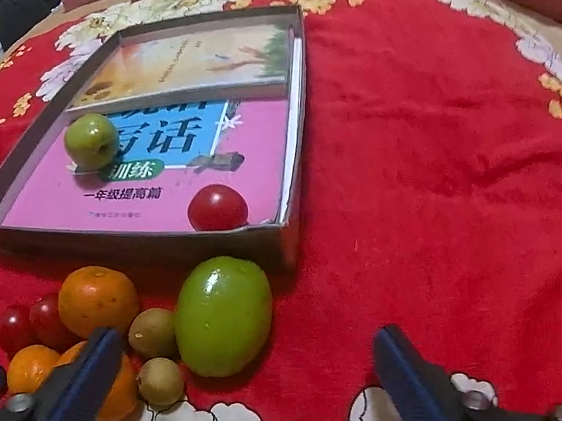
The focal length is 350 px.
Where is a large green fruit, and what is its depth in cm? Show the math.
Pixel: (224, 316)
Edges: (222, 256), (222, 378)
Size in the image = 378 - 256 = 122 px
True size ≈ 5.3 cm
Distance from the camera = focal length * true size / size in the image = 350 * 5.3 / 122 = 15.2 cm
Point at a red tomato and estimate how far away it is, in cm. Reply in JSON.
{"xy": [218, 207], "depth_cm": 17.0}
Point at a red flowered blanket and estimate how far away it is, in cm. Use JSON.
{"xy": [480, 204], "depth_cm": 17.3}
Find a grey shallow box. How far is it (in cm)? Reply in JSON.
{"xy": [139, 236], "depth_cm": 15.8}
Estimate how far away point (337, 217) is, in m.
0.181
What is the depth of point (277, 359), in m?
0.147
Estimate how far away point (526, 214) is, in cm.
15.9
